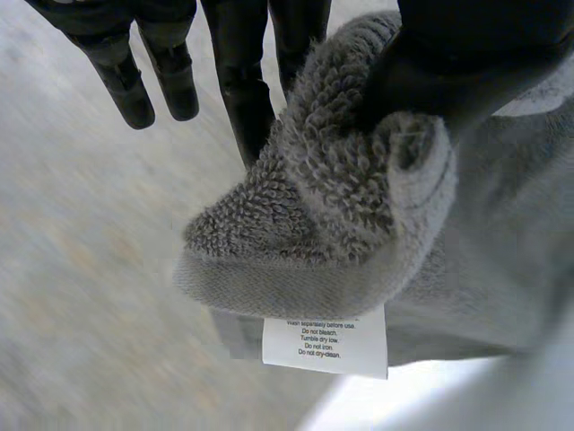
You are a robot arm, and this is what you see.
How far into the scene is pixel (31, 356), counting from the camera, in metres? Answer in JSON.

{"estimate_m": 0.49}

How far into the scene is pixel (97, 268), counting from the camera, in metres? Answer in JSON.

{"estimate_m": 0.54}

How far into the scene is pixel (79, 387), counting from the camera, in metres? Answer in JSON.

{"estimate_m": 0.50}

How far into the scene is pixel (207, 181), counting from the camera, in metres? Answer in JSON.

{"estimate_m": 0.62}

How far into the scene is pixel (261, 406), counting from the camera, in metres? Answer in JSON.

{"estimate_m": 0.57}

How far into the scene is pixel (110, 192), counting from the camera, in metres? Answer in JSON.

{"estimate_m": 0.57}

